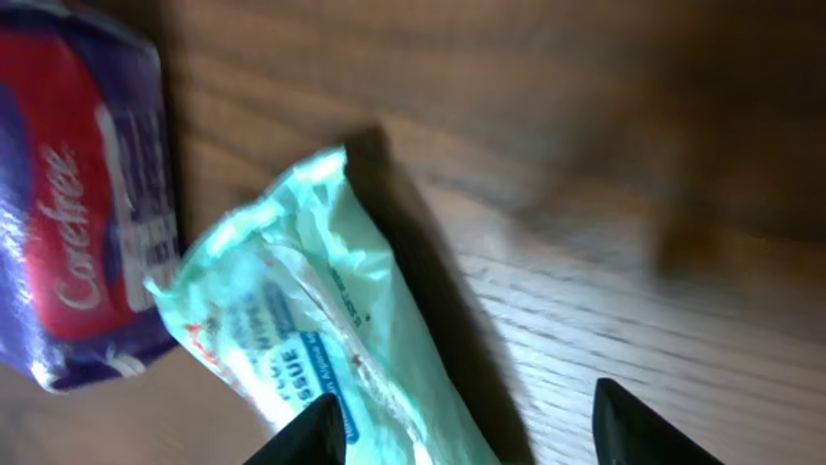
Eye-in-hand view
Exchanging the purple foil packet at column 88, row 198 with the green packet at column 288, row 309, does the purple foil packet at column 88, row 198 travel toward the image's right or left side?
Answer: Right
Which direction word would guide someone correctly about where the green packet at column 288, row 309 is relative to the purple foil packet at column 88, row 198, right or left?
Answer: Right
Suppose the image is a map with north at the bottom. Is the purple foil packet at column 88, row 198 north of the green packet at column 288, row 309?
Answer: No
